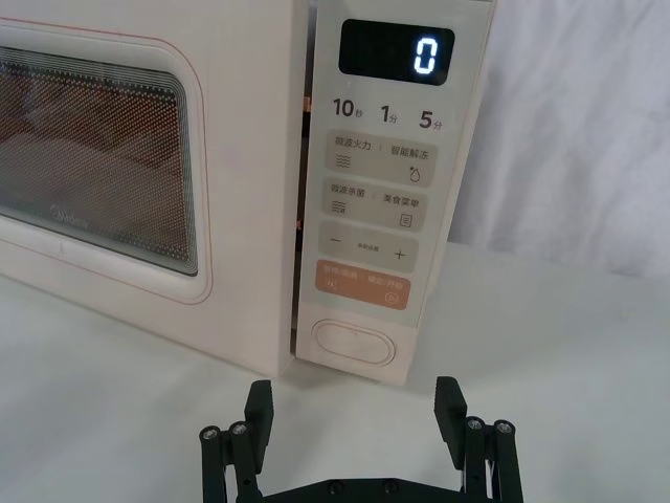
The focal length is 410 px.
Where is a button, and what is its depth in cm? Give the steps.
Pixel: (354, 344)
Opposite edges: (312, 331), (394, 353)
Span in pixels = sqrt((394 - 312)**2 + (353 - 331)**2) = 85 px
Real span ~ 5.6 cm
Distance = focal length * real span / span in pixels = 410 * 5.6 / 85 = 27.0 cm
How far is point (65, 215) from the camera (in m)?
0.30
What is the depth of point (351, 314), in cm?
26.5
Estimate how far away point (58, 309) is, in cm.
33.7
